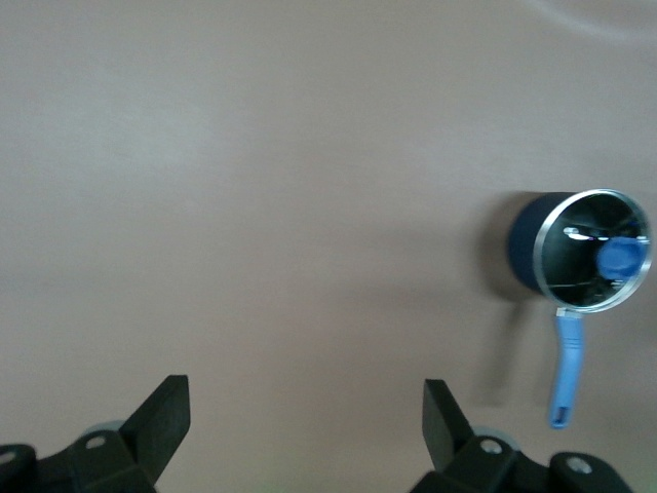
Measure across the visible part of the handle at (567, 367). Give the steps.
Real size ≈ 16.6 cm
Opposite edges: (563, 428), (571, 311)
Size in pixels = √((571 - 563)² + (428 - 311)²) = 117 px
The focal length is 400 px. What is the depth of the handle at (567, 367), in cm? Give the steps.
Distance = focal length × real size / size in pixels = 400 × 16.6 / 117 = 56.8 cm
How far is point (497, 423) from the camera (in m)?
0.67
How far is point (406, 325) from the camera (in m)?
0.62
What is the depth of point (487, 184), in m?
0.59
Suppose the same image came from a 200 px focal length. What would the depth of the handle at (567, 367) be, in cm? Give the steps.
Distance = focal length × real size / size in pixels = 200 × 16.6 / 117 = 28.4 cm
